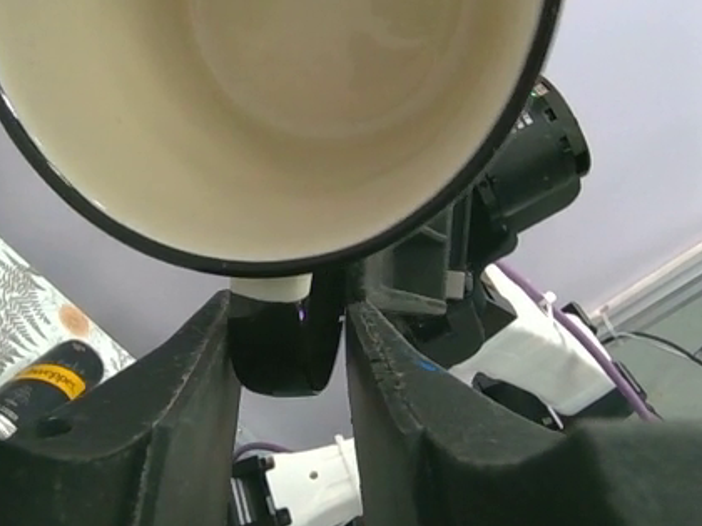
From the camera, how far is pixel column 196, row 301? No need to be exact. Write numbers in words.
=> seventy-seven centimetres
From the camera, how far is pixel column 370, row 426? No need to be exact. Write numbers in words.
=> nine centimetres
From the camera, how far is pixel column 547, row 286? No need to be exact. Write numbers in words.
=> eighty-one centimetres
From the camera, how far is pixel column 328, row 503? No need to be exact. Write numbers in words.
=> fifty-two centimetres
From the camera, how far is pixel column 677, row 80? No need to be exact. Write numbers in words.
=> seventy-one centimetres
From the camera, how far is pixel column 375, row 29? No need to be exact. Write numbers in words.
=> thirteen centimetres
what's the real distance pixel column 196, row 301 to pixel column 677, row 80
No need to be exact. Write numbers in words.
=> fifty-eight centimetres
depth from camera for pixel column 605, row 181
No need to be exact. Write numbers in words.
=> seventy-five centimetres
